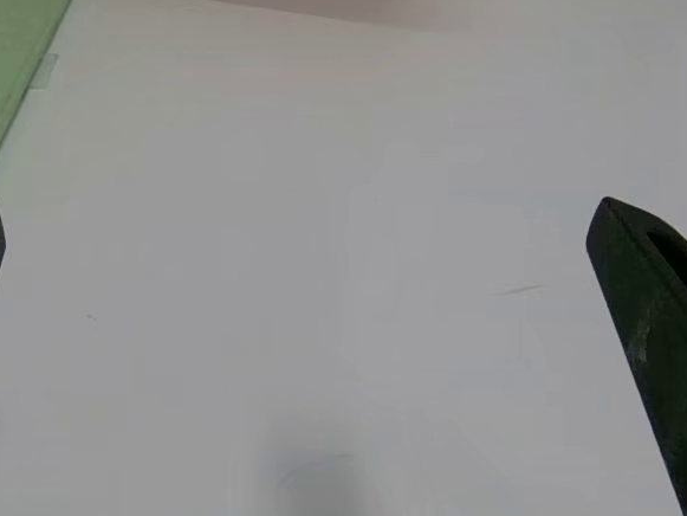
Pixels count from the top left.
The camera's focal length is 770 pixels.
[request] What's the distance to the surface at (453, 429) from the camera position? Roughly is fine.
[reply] About 9 in.
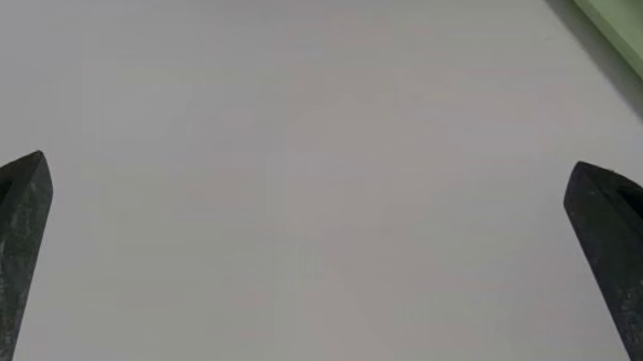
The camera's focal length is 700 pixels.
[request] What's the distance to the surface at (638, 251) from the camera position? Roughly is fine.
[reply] About 4 in.
